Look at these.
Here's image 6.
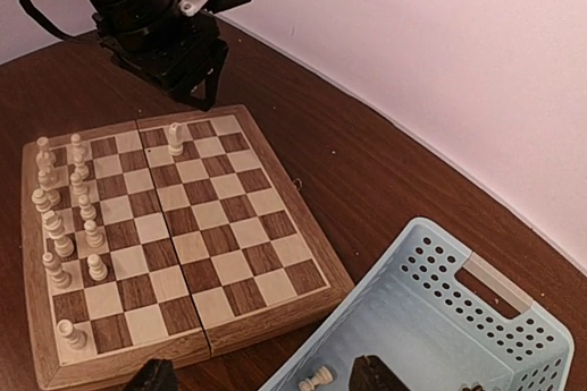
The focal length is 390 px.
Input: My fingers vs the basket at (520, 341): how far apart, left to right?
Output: 253 millimetres right.
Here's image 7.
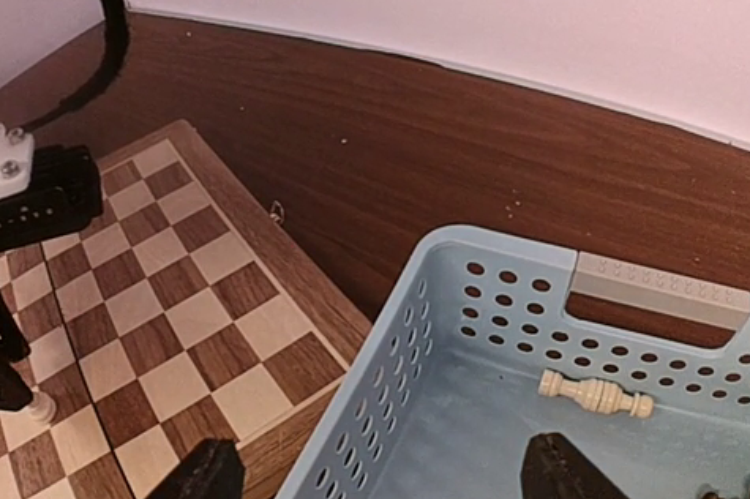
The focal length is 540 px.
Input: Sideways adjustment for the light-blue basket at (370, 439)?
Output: 3 millimetres left.
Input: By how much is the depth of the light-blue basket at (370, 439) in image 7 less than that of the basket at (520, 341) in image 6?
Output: 86 millimetres.
